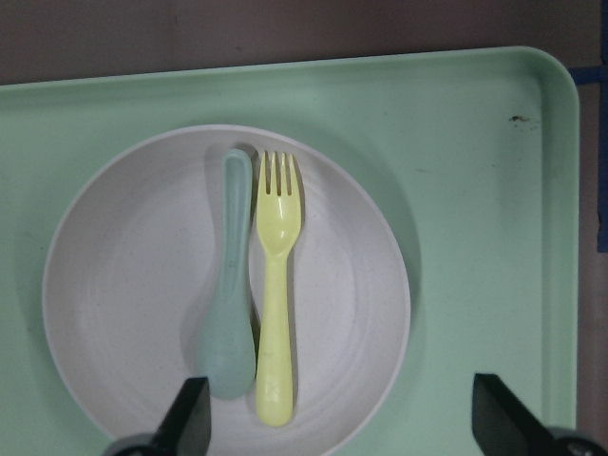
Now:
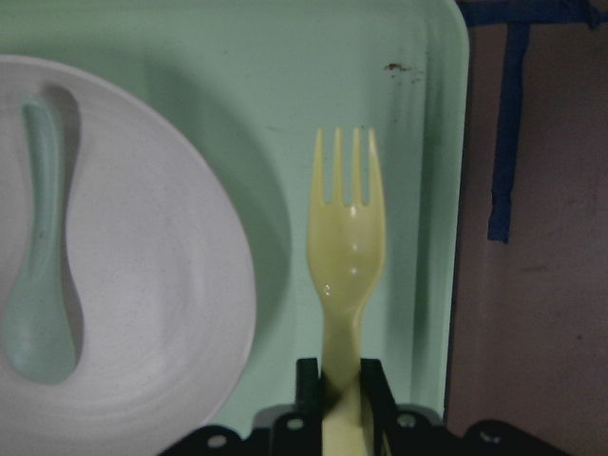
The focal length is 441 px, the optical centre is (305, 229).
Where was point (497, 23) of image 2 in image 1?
[593, 82]
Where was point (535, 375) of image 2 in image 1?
out of view
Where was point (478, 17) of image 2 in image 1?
[579, 79]
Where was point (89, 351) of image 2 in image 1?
[263, 364]
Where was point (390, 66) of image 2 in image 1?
[514, 118]
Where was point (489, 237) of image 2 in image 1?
[598, 250]
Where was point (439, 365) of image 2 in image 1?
[562, 362]
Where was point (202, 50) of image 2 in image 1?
[367, 112]
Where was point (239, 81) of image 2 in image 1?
[395, 134]
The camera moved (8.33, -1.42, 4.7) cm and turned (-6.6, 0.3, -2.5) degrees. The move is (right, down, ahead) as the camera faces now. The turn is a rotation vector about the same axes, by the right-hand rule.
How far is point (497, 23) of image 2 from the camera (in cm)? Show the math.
In image 1: (593, 82)
Lens distortion: small
Without the rotation = (593, 82) rotated by (6.6, -0.3, 2.5) degrees = (610, 37)
Shift in x = 610 - 497 = 113 px
Pixels from centre = 610 - 305 = 305 px
Depth = (focal length × move right - pixels from centre × move ahead) / shift = (441 × 8.33 - 305 × 4.7) / 113 = (3673.53 - 1433.5) / 113 = 2240.03 / 113 = 19.8 cm
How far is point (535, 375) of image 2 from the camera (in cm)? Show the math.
In image 1: out of view, so can't triangulate
Depth ≈ 23.5 cm
